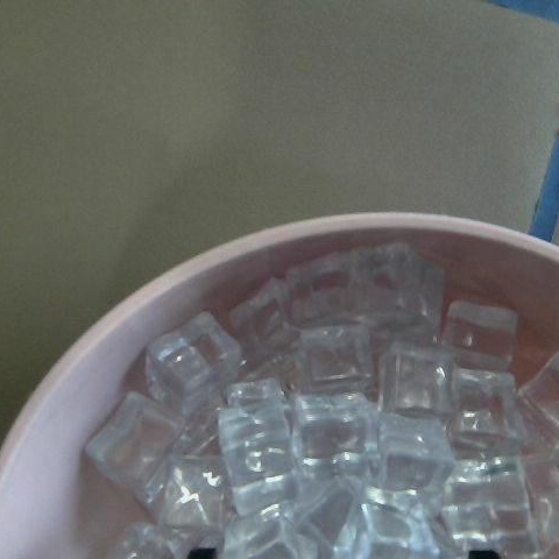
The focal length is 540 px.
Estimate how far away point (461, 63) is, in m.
0.21
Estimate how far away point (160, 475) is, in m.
0.17
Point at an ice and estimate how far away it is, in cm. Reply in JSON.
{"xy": [478, 331], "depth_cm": 17.8}
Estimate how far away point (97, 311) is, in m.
0.22
